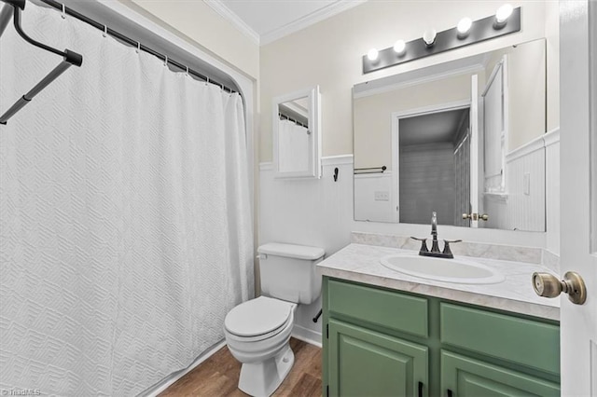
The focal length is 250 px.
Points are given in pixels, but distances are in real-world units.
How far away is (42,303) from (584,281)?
5.59 feet

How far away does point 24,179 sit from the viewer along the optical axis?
1001 mm

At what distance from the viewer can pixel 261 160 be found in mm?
2131

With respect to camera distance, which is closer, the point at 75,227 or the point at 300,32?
the point at 75,227

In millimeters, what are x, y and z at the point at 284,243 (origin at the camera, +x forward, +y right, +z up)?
(1976, -106, -355)

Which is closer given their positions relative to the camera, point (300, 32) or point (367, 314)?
point (367, 314)

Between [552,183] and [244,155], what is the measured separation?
182 cm

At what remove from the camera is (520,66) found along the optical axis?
127 centimetres

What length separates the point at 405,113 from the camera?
1.56 m

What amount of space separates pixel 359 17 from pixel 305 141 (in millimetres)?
883

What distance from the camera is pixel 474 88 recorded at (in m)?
1.37

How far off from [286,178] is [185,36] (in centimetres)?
111

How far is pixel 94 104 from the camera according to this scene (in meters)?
1.19

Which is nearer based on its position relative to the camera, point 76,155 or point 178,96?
point 76,155

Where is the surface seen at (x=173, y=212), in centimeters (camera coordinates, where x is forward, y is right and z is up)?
(150, -74, -9)

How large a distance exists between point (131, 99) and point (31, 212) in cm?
69

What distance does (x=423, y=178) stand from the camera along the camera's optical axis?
59.5 inches

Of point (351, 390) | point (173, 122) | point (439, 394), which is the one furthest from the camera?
point (173, 122)

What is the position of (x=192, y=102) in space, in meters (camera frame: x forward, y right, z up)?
(1.64, -0.69, 0.63)

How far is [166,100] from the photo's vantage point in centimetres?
148

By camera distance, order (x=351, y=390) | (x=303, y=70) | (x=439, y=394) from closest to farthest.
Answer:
(x=439, y=394)
(x=351, y=390)
(x=303, y=70)

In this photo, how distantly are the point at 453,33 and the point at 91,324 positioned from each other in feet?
7.83

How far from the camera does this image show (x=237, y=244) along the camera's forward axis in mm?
1963
